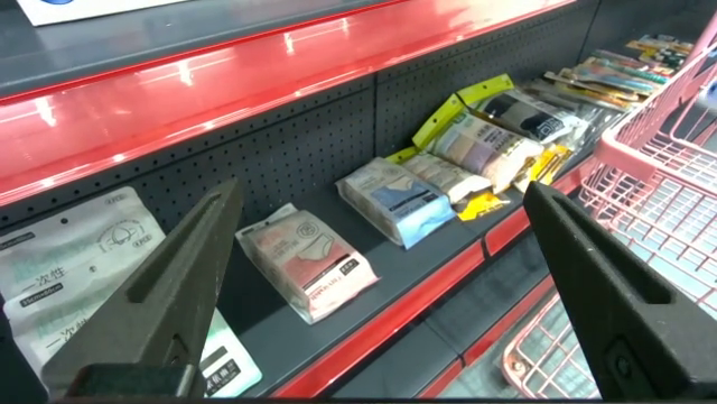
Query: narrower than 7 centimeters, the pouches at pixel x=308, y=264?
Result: no
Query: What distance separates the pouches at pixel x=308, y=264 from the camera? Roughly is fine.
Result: I'd estimate 52 centimeters.
